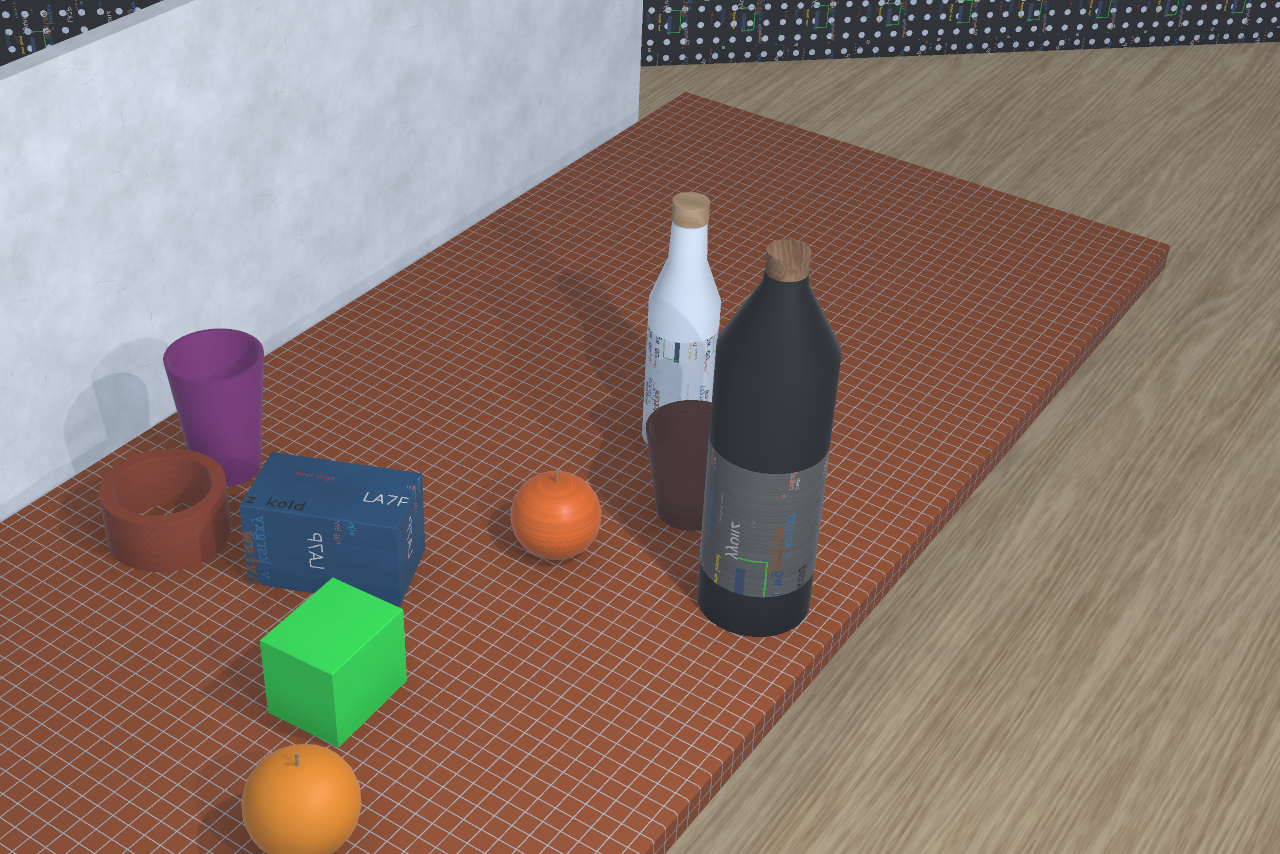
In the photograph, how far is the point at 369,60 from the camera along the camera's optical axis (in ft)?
5.573

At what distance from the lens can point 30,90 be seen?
1.364m

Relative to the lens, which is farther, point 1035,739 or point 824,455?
point 1035,739

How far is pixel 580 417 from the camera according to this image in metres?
1.547

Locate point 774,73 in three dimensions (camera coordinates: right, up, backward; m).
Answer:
(0.281, 0.740, -3.659)

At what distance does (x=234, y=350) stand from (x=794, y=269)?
517 millimetres

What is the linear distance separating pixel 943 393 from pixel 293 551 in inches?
24.41

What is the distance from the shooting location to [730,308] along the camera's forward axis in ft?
5.597

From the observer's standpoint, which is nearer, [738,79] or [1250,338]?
[1250,338]

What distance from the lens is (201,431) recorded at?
140.8cm

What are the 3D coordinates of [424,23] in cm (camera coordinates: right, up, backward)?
(-21.6, 40.4, -175.1)

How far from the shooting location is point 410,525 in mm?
1332

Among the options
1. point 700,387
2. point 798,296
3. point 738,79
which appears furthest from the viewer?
point 738,79

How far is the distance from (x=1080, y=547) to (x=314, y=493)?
1.399 meters

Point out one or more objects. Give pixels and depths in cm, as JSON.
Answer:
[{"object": "cup", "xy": [676, 469], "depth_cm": 138.0}, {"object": "bottle", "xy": [768, 452], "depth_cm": 122.3}]

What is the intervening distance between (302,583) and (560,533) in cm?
20.1

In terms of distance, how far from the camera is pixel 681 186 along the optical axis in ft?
6.257

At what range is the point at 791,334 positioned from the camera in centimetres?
118.4
